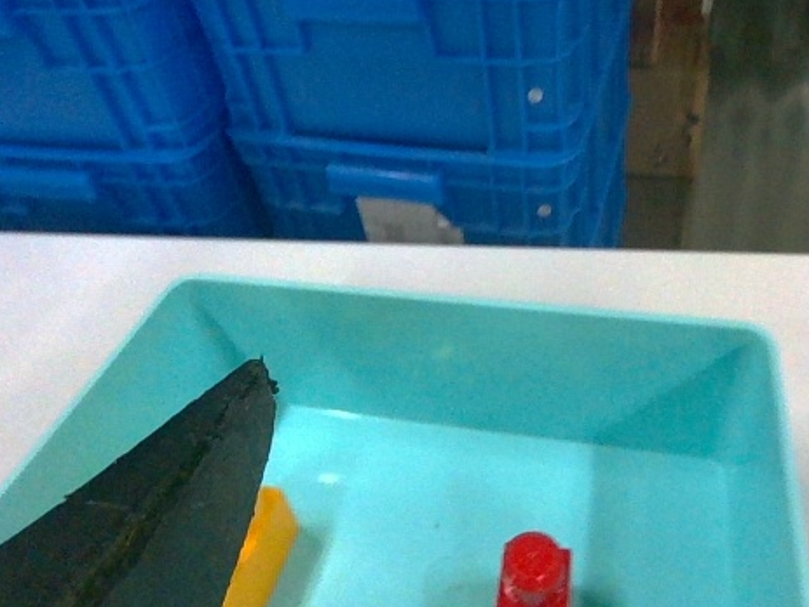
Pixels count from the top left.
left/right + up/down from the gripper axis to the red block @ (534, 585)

0.4 centimeters right; 19.2 centimeters down

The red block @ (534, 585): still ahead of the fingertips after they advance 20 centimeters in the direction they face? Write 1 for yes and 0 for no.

0

